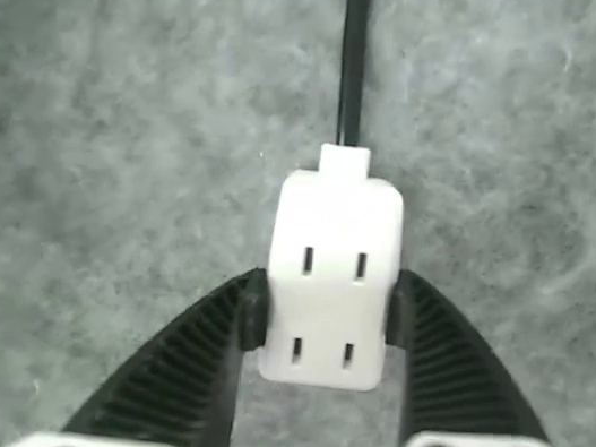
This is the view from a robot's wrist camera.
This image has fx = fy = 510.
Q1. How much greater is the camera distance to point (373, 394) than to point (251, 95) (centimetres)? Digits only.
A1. 2.3

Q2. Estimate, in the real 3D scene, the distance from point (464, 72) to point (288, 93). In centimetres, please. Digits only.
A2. 4.3

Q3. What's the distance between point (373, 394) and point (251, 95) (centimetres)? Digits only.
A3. 8.9

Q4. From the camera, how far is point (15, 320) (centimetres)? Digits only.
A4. 13.8

